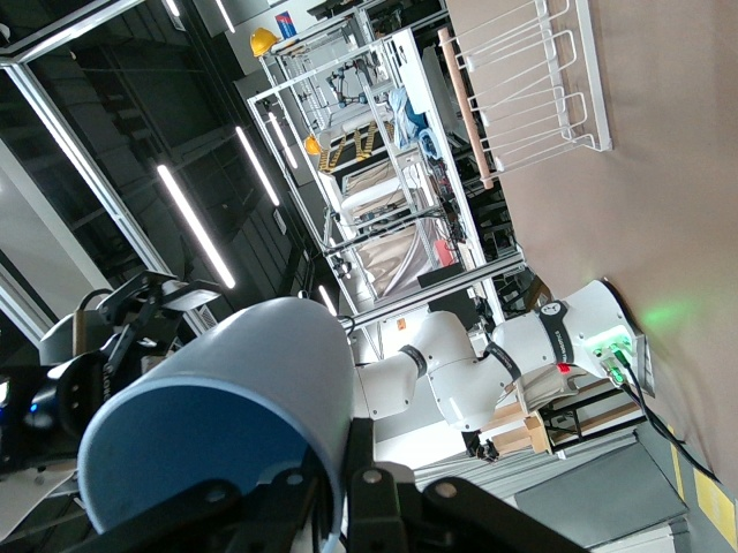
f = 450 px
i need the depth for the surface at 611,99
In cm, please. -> 61.2 centimeters
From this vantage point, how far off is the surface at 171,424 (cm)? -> 16.4 centimeters
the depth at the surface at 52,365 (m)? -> 0.324 meters
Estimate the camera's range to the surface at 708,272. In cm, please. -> 54.7 centimeters
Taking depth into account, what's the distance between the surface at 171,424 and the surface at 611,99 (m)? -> 0.675 meters
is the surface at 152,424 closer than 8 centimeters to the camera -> no
